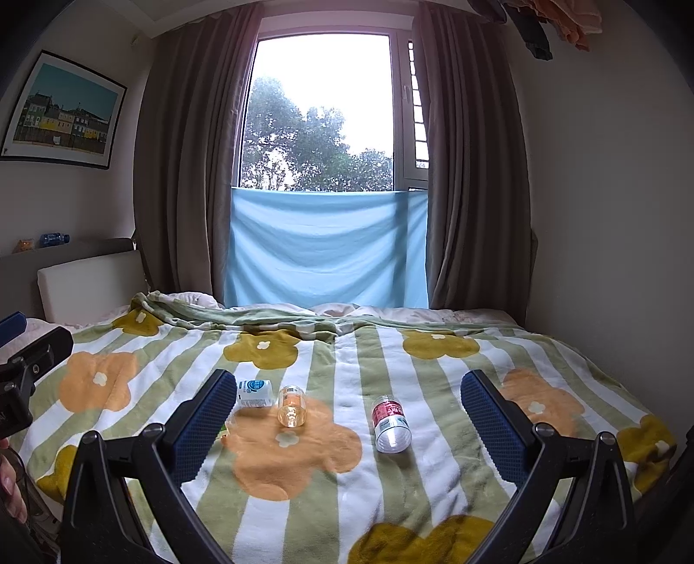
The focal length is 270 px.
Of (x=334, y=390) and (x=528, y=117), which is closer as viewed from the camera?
(x=334, y=390)

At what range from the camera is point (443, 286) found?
1.24m

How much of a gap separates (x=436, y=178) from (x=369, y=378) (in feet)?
3.19

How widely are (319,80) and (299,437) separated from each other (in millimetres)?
1670

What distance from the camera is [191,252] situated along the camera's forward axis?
3.638 feet

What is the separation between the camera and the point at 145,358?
61.3 centimetres

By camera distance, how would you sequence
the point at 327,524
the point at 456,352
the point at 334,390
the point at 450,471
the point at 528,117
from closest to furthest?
1. the point at 327,524
2. the point at 450,471
3. the point at 334,390
4. the point at 456,352
5. the point at 528,117

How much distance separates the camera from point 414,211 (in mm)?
1328

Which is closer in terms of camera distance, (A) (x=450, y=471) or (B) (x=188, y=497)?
(B) (x=188, y=497)

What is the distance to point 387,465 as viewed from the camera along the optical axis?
38.2cm

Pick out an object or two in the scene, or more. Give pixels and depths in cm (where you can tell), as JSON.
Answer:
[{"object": "clear red-labelled container", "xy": [391, 423]}, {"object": "blue label", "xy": [256, 385], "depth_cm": 53.6}, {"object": "amber tint", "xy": [291, 407], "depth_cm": 50.5}]

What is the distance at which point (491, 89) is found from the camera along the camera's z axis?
0.96m

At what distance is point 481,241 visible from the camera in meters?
1.18

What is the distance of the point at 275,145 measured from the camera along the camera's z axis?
1.25 m

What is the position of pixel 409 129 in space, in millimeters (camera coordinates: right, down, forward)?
(342, -912, 1228)

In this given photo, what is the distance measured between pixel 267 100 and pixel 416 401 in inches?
63.73

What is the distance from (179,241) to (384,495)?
4.217 ft

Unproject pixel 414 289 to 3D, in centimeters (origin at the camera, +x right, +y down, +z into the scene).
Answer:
(36.5, -3.9, 142.2)
